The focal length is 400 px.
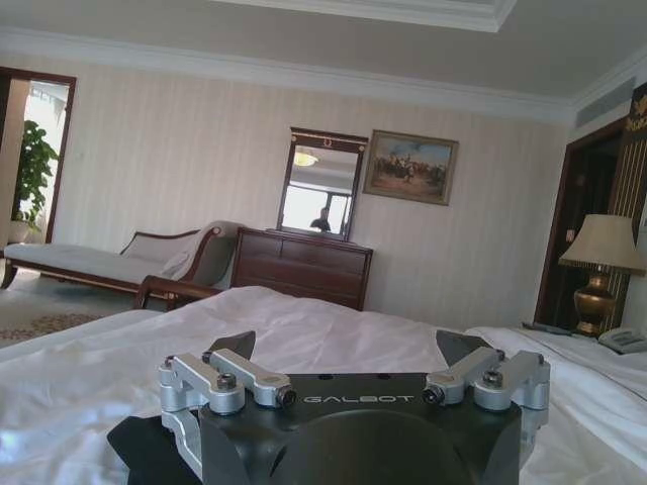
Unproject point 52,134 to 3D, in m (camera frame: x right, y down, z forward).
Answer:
(-3.007, -1.247, 4.351)

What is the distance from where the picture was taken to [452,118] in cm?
362.8

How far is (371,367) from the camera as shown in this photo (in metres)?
1.009

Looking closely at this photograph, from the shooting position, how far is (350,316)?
1581 mm

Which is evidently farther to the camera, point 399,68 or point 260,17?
point 399,68

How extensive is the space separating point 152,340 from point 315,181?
297.1 cm

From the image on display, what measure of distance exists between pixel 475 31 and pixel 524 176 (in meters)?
1.420

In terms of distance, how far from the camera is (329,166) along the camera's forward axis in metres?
3.709

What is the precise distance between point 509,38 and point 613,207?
1349mm

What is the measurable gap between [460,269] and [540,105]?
1.633 meters

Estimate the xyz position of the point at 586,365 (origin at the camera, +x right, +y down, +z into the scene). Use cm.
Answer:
(73.2, 32.8, 110.6)

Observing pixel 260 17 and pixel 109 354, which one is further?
pixel 260 17

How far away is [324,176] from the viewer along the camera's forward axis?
3.716 meters

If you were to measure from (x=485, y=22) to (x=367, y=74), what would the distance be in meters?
1.205

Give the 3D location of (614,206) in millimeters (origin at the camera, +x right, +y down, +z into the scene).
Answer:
(1924, -276, 2634)

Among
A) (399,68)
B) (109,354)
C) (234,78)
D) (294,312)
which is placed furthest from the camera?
(234,78)

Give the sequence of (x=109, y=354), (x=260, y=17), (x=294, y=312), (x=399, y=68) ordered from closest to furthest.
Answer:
(x=109, y=354)
(x=294, y=312)
(x=260, y=17)
(x=399, y=68)

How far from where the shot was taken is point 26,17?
12.008 feet

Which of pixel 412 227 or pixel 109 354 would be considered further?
pixel 412 227

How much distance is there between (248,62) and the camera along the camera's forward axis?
3783 millimetres

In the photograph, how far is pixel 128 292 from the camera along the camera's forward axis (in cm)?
386.1

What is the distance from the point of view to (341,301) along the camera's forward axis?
129.14 inches

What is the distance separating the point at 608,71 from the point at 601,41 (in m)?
0.433
